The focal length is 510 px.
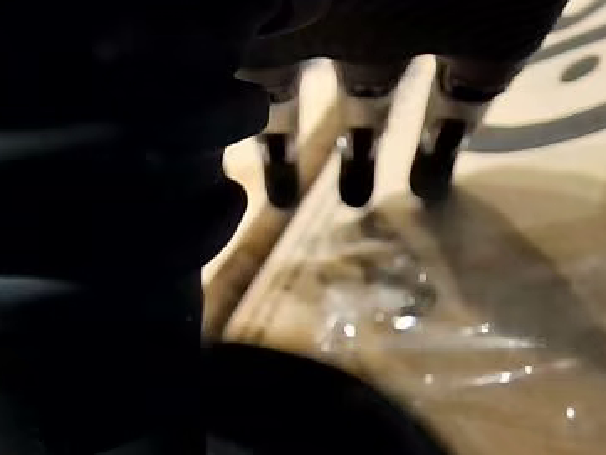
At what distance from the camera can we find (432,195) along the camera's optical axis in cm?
18.4

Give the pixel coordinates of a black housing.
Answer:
(324, 442)

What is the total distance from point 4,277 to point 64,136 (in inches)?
0.73

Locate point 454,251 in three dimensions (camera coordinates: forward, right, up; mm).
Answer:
(162, 48, -8)

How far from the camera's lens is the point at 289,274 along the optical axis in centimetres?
19.8

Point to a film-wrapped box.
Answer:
[574, 343]

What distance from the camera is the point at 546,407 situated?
117 mm

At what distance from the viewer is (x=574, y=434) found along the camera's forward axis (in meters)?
0.11

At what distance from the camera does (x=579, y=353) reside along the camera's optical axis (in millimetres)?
128

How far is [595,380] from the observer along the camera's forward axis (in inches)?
4.65

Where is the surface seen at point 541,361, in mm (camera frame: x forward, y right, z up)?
(129, 61, -35)

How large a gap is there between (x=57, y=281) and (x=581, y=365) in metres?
0.12

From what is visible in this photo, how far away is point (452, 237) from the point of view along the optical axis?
16.7 centimetres

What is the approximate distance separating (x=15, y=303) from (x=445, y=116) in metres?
0.13

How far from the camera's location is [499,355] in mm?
133

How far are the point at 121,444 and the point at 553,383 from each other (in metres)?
0.10
